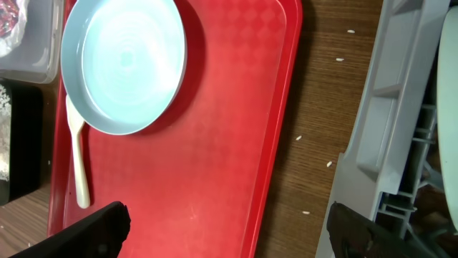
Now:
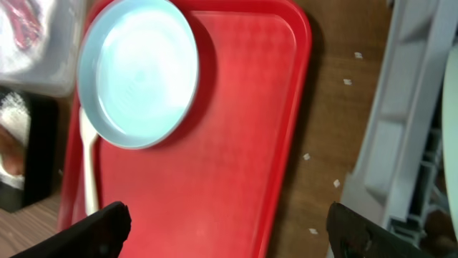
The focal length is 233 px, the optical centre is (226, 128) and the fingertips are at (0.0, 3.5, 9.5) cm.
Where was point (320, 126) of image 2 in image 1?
[311, 106]
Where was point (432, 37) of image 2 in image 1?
[427, 3]
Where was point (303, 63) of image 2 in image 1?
[294, 41]
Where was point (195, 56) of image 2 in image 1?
[182, 37]
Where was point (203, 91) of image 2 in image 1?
[192, 74]
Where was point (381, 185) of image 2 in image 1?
[373, 162]
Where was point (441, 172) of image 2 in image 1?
[435, 148]
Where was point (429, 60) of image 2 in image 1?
[423, 27]
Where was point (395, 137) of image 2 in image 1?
[387, 112]
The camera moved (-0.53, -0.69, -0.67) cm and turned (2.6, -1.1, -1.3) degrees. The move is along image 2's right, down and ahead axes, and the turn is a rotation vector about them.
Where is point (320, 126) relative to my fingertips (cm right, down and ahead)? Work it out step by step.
Same point in image 1: (311, 106)
Lens distortion: small
With the camera's turn undone = (311, 106) rotated by (-2.6, 1.1, 1.3) degrees = (316, 118)
Parallax in y = 118 - 126 = -8 px, too small to triangulate
Estimated depth ≈ 22.6 cm
Right of the camera = (x - centre x) · depth / focal length = (320 - 226) · 22.6 / 233 = 9.1 cm
Down from the camera = (y - centre y) · depth / focal length = (126 - 128) · 22.6 / 233 = -0.2 cm
Offset = (right, down, depth) - fingertips = (9.1, -0.2, 22.6) - (0.0, 3.5, 9.5) = (9.1, -3.7, 13.1) cm
Would closing now pinch that exact spot? no
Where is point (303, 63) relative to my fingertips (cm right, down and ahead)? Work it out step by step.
Same point in image 1: (294, 41)
Lens distortion: small
With the camera's turn undone = (294, 41) rotated by (-2.6, 1.1, 1.3) degrees = (300, 54)
Parallax in y = 54 - 63 = -9 px, too small to triangulate
Estimated depth ≈ 21.5 cm
Right of the camera = (x - centre x) · depth / focal length = (303 - 226) · 21.5 / 233 = 7.1 cm
Down from the camera = (y - centre y) · depth / focal length = (63 - 128) · 21.5 / 233 = -6.0 cm
Offset = (right, down, depth) - fingertips = (7.1, -6.0, 21.5) - (0.0, 3.5, 9.5) = (7.1, -9.5, 12.0) cm
Would closing now pinch that exact spot? no
